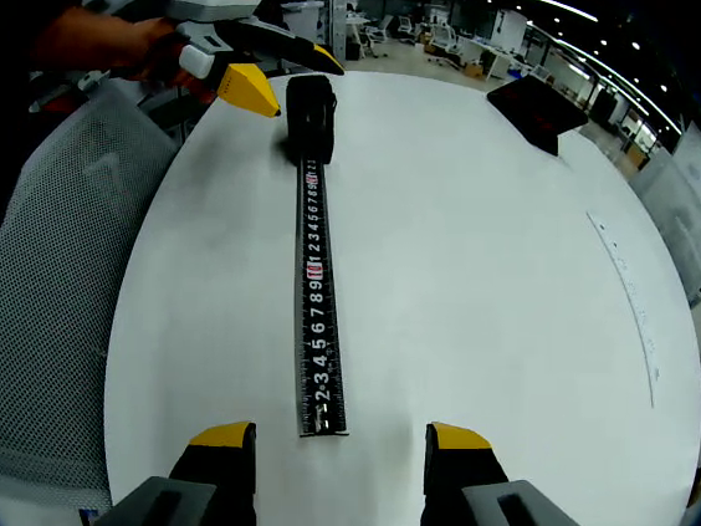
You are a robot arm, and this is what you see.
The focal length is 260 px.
Depth of the surface at column 515, row 142 from the viewer? Answer: Roughly 0.329 m.
Which is nearer in depth, the surface at column 356, row 151 or the surface at column 338, row 102? Answer: The surface at column 356, row 151.
How much is the distance from the surface at column 515, row 142 to the surface at column 236, row 275? Answer: Roughly 0.429 m.
the surface at column 321, row 499 vs the surface at column 236, row 275, which is further away Answer: The surface at column 236, row 275.
Which is the far one, the surface at column 349, row 182 or the surface at column 491, row 306? Answer: The surface at column 349, row 182.
